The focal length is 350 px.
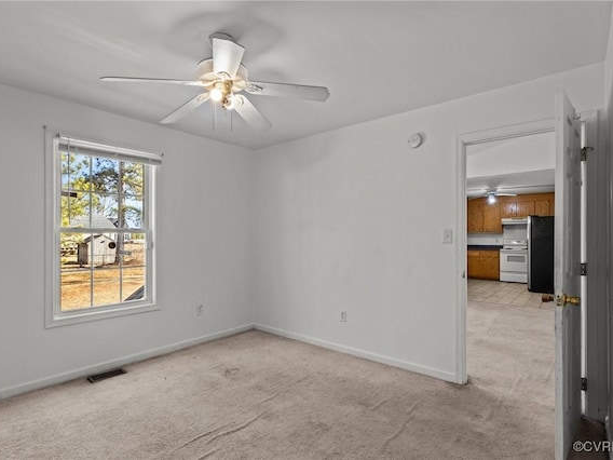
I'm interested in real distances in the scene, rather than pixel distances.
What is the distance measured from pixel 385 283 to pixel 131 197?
269 centimetres

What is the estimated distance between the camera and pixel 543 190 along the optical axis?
7.96 m

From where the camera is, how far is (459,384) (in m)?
2.98

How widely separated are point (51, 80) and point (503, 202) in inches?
366

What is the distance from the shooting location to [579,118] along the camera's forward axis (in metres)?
2.31

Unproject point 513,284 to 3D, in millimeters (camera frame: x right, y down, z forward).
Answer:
(4815, 1273, 8428)

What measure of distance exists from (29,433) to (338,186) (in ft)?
10.5

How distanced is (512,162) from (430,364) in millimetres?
4319

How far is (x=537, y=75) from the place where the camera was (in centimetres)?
259

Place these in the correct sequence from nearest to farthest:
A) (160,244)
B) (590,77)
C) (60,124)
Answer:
(590,77)
(60,124)
(160,244)

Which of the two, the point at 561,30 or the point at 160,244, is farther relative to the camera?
the point at 160,244

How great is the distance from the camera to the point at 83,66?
237 cm

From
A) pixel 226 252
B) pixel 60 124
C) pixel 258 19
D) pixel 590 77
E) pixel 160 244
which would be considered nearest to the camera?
pixel 258 19

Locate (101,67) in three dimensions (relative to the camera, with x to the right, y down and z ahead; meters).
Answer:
(-1.40, -1.11, 2.38)

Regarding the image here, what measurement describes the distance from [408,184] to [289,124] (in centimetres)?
135

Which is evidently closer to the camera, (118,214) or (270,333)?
(118,214)

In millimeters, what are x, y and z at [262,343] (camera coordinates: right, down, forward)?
(-501, 1297, 4021)

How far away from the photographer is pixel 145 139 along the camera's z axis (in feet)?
11.7

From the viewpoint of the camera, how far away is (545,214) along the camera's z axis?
830 centimetres

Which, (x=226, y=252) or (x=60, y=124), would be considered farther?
(x=226, y=252)

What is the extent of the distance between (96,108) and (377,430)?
3482 millimetres

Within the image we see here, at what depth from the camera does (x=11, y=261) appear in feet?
8.86

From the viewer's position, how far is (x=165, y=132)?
3740 mm
